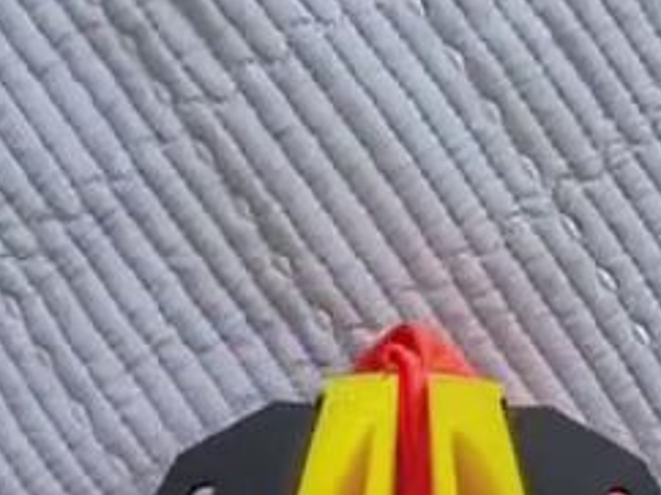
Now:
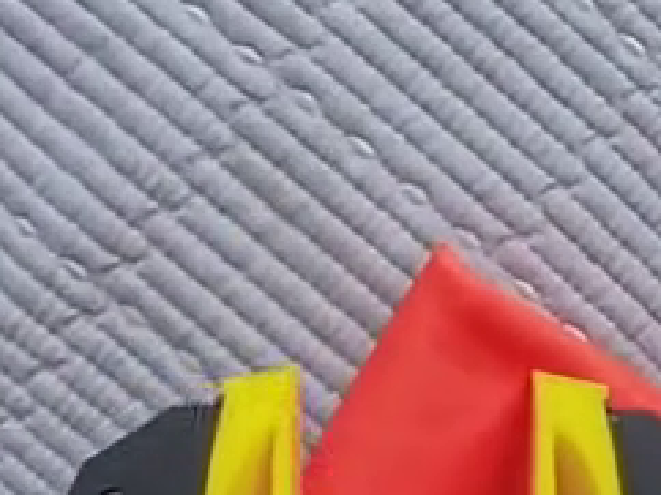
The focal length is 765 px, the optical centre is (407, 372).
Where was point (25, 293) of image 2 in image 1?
out of view
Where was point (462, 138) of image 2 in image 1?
out of view
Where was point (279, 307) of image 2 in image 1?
out of view
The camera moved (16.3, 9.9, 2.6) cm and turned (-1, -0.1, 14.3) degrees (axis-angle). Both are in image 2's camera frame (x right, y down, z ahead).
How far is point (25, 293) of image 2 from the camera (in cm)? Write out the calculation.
Match in image 1: out of view, so can't triangulate
Estimated depth ~ 17.4 cm
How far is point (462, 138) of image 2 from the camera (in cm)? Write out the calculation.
Match in image 1: out of view, so can't triangulate
Estimated depth ~ 17.8 cm
